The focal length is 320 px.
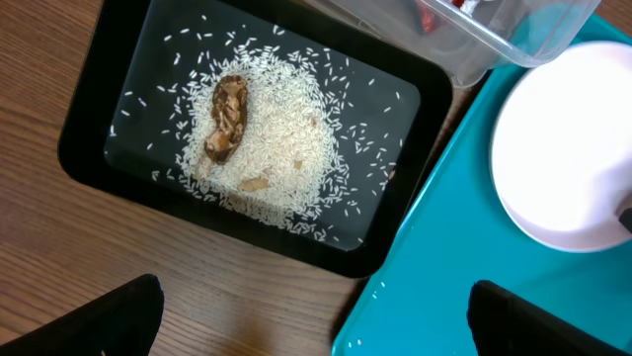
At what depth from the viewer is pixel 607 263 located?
0.323m

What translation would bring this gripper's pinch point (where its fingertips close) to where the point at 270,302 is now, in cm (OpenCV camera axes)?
(-4.4, 8.5, 21.4)

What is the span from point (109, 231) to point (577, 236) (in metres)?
0.440

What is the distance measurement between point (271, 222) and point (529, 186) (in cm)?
24.6

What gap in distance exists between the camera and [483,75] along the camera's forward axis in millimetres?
284

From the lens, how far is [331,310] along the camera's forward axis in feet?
1.030

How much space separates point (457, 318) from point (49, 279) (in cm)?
39.2

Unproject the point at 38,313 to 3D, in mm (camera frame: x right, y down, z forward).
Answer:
(-260, 126, 296)

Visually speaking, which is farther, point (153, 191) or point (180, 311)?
point (180, 311)

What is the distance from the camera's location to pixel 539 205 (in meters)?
0.305

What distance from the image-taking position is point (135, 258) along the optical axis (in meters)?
0.295

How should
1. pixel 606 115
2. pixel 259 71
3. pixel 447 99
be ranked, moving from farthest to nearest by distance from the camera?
1. pixel 606 115
2. pixel 259 71
3. pixel 447 99

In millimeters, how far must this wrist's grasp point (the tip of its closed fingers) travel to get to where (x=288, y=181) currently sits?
197

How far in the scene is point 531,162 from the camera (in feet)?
0.980

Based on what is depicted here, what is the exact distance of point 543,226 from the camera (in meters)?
0.305

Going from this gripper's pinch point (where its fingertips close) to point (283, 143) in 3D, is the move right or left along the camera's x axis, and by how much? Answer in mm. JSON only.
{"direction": "left", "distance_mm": 28}

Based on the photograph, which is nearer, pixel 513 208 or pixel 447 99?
pixel 447 99

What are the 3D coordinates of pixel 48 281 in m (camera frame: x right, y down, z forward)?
(-0.247, 0.095, 0.293)

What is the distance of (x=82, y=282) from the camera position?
295mm

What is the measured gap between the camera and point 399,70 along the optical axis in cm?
27.4

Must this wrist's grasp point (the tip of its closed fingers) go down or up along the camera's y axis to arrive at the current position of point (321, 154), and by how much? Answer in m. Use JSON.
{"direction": "up", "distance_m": 0.055}

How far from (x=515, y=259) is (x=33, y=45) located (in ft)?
1.569

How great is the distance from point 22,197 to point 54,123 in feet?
0.241

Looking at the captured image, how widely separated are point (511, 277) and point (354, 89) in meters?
0.243

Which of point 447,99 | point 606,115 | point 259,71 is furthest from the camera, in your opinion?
point 606,115

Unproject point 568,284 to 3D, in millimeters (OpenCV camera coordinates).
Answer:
(257, 108, 324)
